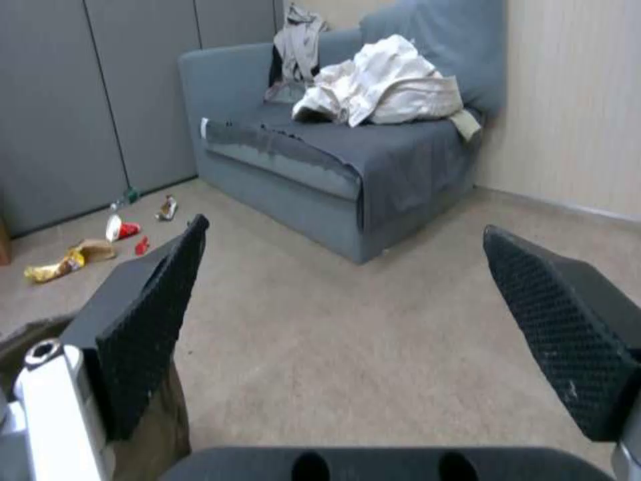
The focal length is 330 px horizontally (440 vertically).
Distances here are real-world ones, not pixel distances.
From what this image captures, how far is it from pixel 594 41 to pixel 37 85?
2.231 metres

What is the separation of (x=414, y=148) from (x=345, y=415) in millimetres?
667

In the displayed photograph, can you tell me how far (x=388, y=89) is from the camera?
3.712 ft

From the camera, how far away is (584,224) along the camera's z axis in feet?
3.663

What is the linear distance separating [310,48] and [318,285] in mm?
1154

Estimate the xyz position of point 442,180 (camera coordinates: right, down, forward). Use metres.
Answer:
(0.417, -0.159, 1.151)

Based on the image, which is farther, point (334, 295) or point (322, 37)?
point (322, 37)

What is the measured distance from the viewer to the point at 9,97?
4.666 ft

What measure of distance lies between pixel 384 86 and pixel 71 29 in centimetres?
147.5

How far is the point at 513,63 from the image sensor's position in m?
1.242

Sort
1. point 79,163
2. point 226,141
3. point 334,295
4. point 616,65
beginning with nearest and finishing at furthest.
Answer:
point 334,295 → point 616,65 → point 226,141 → point 79,163

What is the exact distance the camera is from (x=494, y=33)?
1.193 m

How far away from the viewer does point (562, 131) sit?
1.185 metres

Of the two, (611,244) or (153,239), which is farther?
(153,239)

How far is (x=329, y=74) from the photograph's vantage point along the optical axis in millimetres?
1427

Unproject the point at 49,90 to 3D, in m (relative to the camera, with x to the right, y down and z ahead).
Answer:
(-1.280, -0.525, 1.495)

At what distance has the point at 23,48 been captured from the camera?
55.66 inches

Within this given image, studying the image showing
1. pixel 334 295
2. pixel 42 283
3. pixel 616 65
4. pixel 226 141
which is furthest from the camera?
pixel 226 141

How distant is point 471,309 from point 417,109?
55.9 cm

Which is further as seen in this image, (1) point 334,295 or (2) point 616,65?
(2) point 616,65

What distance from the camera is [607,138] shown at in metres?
1.098

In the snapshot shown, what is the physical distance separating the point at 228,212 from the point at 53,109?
91.1 cm

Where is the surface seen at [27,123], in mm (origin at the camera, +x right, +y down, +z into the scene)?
(-1361, -402, 1474)
